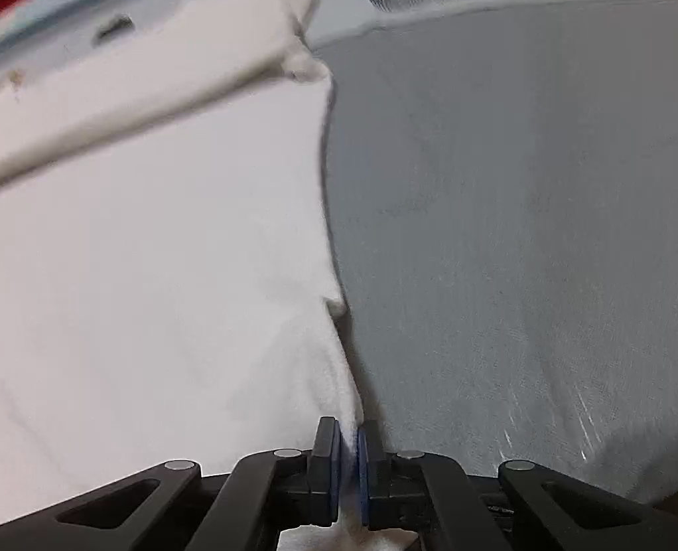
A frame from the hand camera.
range the surface at (546, 10) to the surface at (440, 116) (inches) = 7.5
excess range of the surface at (667, 15) relative to the surface at (381, 352) (inches) = 5.3
the surface at (221, 189) depth estimate (inches) = 11.6
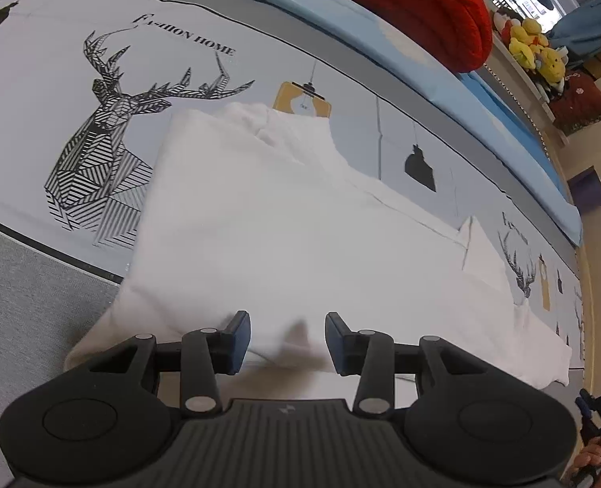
range the surface at (416, 276) to the surface at (125, 203) (inches) = 10.5
excess range of the surface at (416, 276) relative to the surface at (190, 105) (inches) = 2.3
the surface at (125, 203) depth estimate (inches) = 6.9
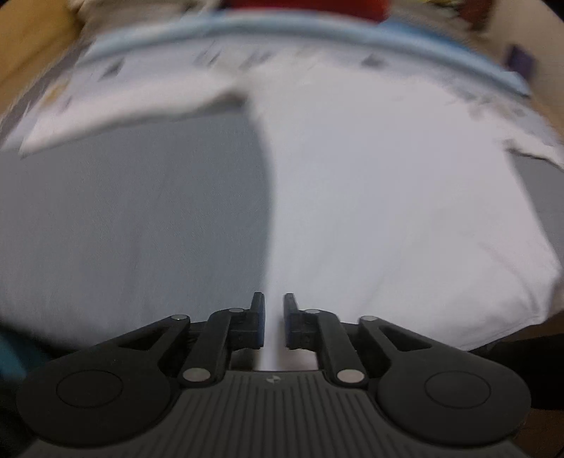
range the surface at (366, 23) to the surface at (308, 107) (inches) = 28.4
the surface at (492, 158) depth estimate (inches) = 13.4
